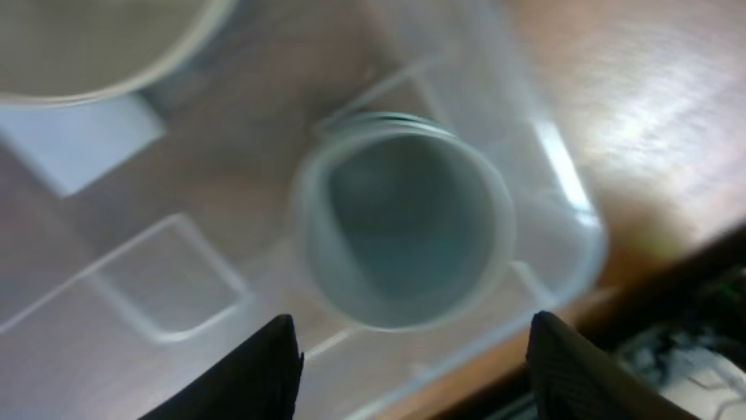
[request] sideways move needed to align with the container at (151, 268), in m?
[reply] Probably 0.173 m to the left.
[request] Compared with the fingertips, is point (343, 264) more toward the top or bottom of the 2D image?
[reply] Point (343, 264) is closer to the top edge than the fingertips.
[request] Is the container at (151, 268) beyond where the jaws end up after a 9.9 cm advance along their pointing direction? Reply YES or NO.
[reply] YES.
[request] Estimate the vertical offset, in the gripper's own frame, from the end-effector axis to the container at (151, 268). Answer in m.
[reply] Move the gripper 0.096 m down.
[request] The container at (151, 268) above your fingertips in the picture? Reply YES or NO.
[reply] YES.
